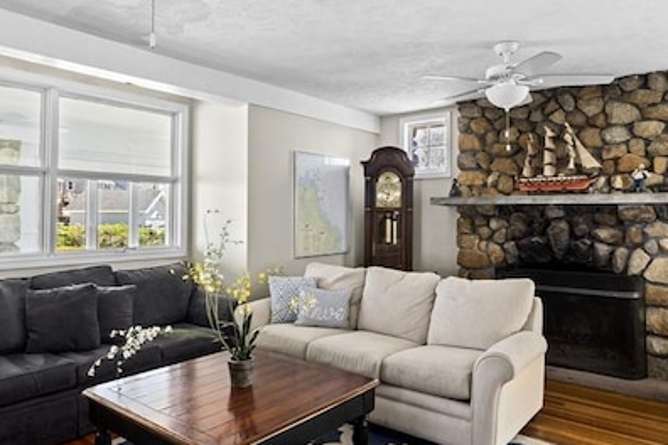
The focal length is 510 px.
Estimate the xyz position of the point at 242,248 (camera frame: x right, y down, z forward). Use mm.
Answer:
(-817, 230, 4507)

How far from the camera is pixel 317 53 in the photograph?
3752mm

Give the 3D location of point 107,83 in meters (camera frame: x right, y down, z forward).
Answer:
(-1.89, -1.16, 4.20)

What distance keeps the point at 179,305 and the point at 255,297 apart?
28.1 inches

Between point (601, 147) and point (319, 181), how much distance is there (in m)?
2.63

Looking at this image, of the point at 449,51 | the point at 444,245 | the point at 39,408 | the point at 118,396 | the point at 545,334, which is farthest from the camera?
the point at 444,245

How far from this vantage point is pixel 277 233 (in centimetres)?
477

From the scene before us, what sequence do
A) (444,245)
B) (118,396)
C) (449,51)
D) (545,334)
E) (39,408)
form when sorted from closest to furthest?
(118,396), (39,408), (449,51), (545,334), (444,245)

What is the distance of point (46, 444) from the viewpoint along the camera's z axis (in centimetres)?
289

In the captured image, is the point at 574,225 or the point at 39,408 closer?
the point at 39,408

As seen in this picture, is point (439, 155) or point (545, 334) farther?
point (439, 155)

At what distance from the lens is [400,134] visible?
5964mm

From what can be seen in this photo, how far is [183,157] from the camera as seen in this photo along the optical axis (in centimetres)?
486

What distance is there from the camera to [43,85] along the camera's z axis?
3809 mm

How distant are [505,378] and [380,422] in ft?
2.79

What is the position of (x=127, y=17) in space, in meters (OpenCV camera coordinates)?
(-1.27, -1.26, 3.08)

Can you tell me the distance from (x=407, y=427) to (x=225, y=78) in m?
3.07

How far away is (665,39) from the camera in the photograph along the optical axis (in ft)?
11.1

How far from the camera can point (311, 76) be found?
4.40 meters

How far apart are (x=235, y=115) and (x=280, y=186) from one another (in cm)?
77

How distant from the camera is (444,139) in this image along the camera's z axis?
561 cm

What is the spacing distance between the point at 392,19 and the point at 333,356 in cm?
214

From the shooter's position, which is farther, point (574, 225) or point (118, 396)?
point (574, 225)
